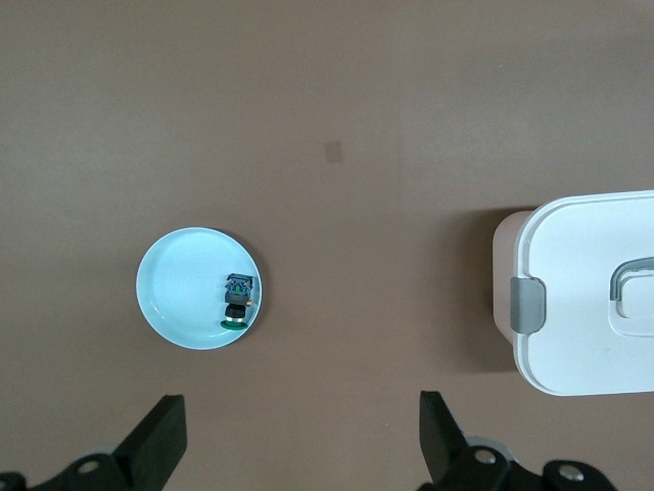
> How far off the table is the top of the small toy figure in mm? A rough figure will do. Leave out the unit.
31
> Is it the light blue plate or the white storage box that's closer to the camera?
white storage box
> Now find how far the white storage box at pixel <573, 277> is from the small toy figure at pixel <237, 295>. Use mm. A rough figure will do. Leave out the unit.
429
